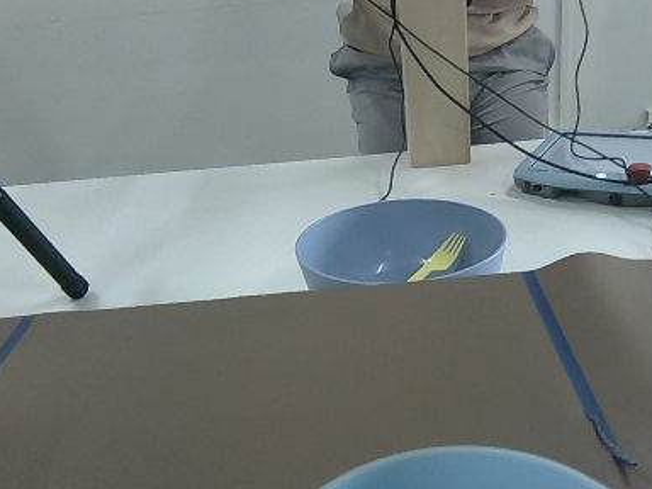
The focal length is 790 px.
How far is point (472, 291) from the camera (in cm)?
61.2
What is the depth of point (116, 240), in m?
1.02
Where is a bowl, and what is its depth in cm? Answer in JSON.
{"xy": [367, 245], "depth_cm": 79.9}
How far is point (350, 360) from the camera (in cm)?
53.4
